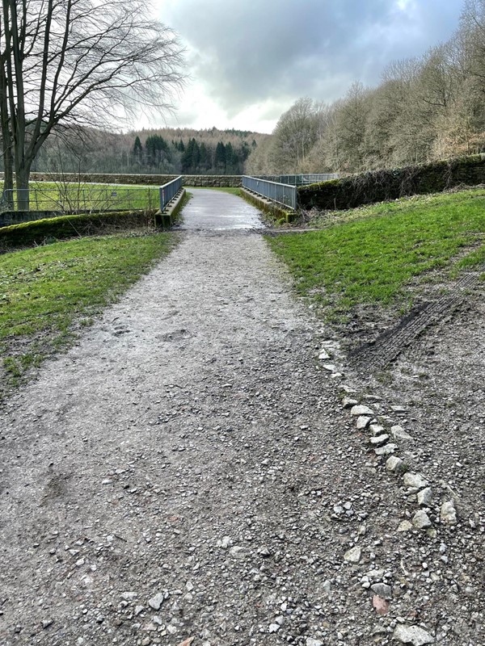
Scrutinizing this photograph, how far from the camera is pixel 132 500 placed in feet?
8.93

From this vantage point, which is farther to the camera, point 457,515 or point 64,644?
point 457,515

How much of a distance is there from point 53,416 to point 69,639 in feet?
6.61

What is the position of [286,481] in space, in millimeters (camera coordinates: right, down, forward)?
(289, 1043, 2838)

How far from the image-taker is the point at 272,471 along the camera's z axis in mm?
2934

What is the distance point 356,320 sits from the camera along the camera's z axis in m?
5.48

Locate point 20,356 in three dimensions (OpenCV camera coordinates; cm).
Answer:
(-242, 37, 472)

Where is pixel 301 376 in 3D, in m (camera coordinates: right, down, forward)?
(0.57, 0.52, 4.22)

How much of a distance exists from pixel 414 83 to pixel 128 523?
4111 centimetres

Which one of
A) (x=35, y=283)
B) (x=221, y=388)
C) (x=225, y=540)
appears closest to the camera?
(x=225, y=540)

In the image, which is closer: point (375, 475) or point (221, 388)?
point (375, 475)

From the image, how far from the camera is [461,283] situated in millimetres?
6082

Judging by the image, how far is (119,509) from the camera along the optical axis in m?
2.65

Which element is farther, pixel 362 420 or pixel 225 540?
pixel 362 420

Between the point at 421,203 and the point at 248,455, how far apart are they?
42.4 feet

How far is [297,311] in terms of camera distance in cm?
612

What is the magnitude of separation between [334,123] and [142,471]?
54.0m

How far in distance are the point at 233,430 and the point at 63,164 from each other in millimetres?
17994

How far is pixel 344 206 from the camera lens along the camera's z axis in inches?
650

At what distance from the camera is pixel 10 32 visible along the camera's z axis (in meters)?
17.2

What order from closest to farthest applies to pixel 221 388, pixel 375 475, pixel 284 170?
pixel 375 475, pixel 221 388, pixel 284 170

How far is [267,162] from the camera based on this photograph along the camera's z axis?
208 ft

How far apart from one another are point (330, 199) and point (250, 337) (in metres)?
12.5
